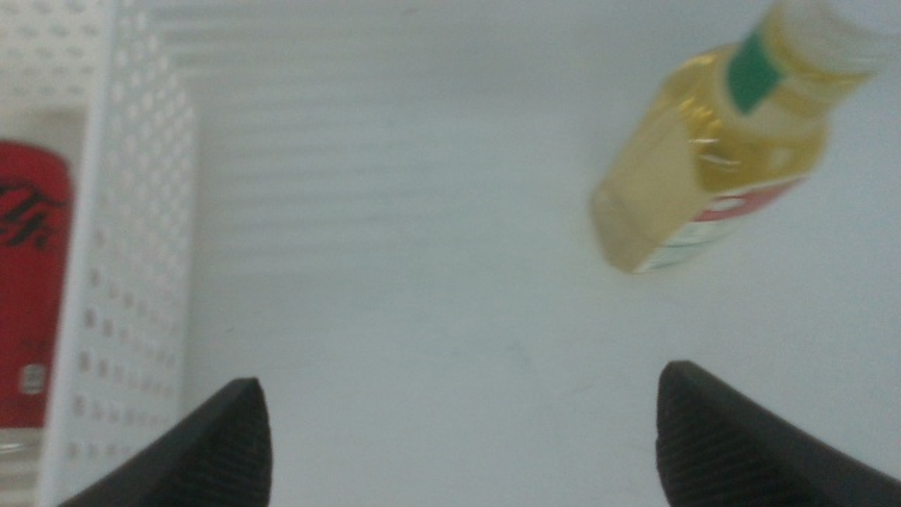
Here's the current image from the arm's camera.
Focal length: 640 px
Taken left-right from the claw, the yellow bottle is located 0.10 metres to the right.
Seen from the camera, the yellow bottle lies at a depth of 0.24 metres.
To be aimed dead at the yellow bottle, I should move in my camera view up.
